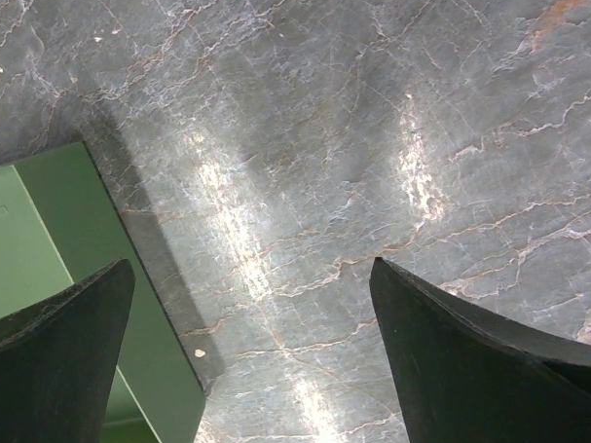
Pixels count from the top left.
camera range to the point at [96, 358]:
11.0 cm
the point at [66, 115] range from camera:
21.8 cm
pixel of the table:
[390, 132]
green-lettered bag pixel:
not visible
